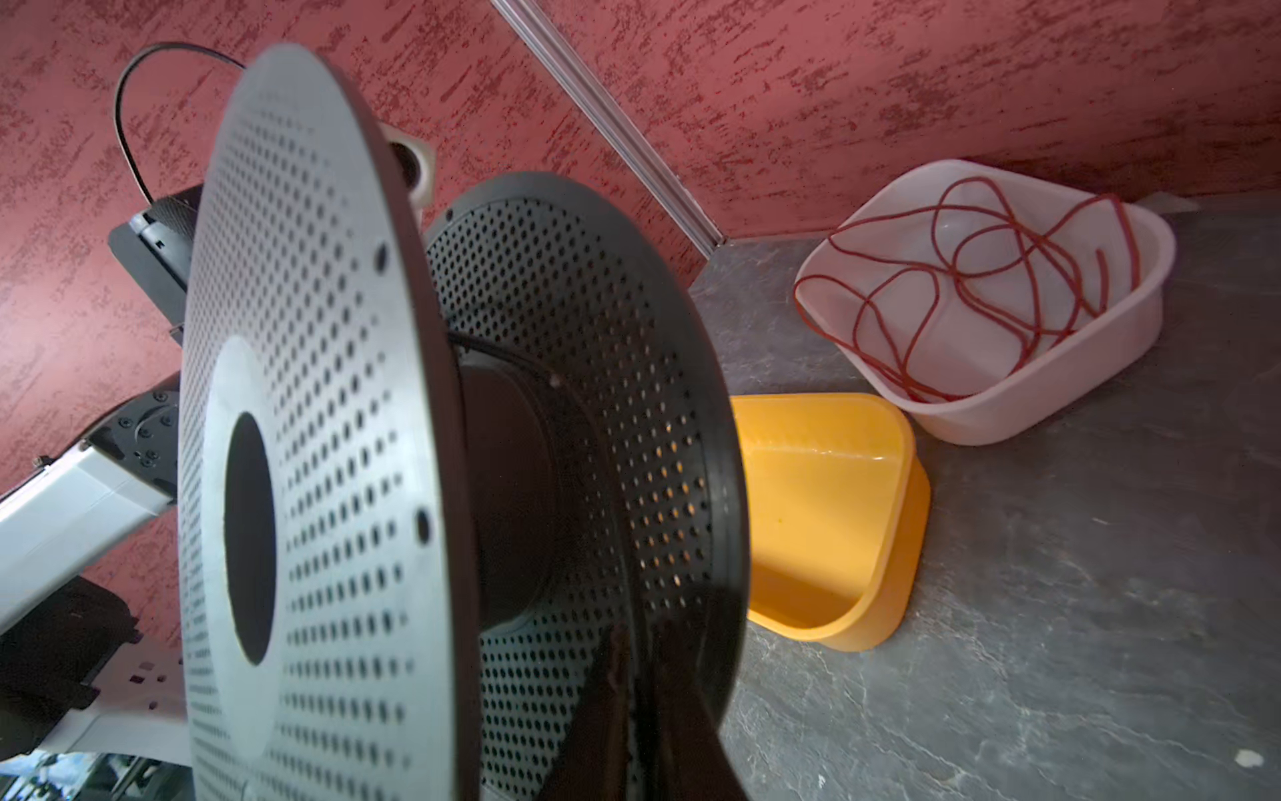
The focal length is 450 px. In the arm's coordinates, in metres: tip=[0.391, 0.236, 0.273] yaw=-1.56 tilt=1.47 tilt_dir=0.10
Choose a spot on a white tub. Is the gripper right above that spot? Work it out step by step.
White tub: at (1136, 326)
Where the gripper would land: (627, 646)
Offset right in the image ≈ 0.195 m
Offset up in the image ≈ 0.171 m
Image right, in the arm's axes = (cos(yaw), sin(yaw)) = (cos(-1.56), sin(-1.56)) = (0.011, -1.000)
Image up, in the arm's axes = (-sin(yaw), cos(yaw)) = (1.000, 0.011)
Move = offset right * image right + offset up * image up = 0.195 * (0.011, -1.000) + 0.171 * (1.000, 0.011) = (0.173, -0.193) m
New position = tip + move = (0.391, 0.236) + (0.173, -0.193) = (0.564, 0.043) m
Distance to move = sqrt(0.173^2 + (-0.193)^2) = 0.259 m
Lined up (within 0.02 m)? 0.259 >= 0.02, so no
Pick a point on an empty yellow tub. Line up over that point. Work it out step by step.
Empty yellow tub: at (831, 512)
Where the gripper would land: (627, 646)
Offset right in the image ≈ -0.007 m, after correcting for the viewing angle (in raw pixels, the point is right of the landing spot)
Offset up in the image ≈ 0.191 m
Image right, in the arm's axes = (cos(yaw), sin(yaw)) = (cos(-1.56), sin(-1.56)) = (0.011, -1.000)
Image up, in the arm's axes = (-sin(yaw), cos(yaw)) = (1.000, 0.011)
Move = offset right * image right + offset up * image up = -0.007 * (0.011, -1.000) + 0.191 * (1.000, 0.011) = (0.191, 0.009) m
New position = tip + move = (0.391, 0.236) + (0.191, 0.009) = (0.582, 0.245) m
Distance to move = sqrt(0.191^2 + 0.009^2) = 0.191 m
Lined up before the move (within 0.02 m)? 0.191 >= 0.02, so no
